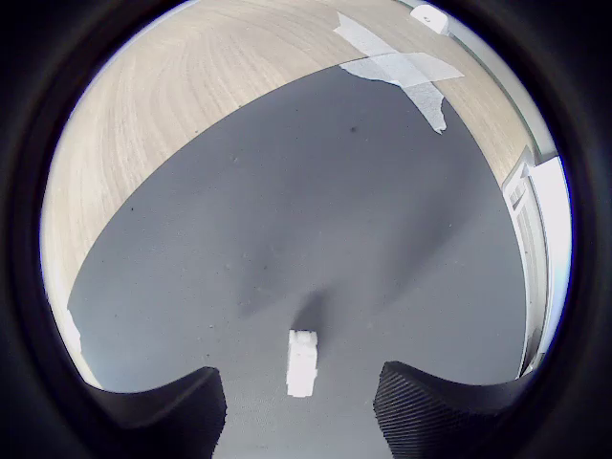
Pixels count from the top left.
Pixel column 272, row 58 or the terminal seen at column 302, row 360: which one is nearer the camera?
The terminal seen at column 302, row 360.
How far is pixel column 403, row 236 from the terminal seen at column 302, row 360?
Roughly 70 mm.
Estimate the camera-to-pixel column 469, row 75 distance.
Roughly 128 mm.
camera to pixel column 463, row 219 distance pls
Roughly 121 mm.
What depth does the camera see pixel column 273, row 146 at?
Roughly 118 mm.
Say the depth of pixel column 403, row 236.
Roughly 118 mm.
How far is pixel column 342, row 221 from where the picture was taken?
Roughly 117 mm.
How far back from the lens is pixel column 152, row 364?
Roughly 109 mm.
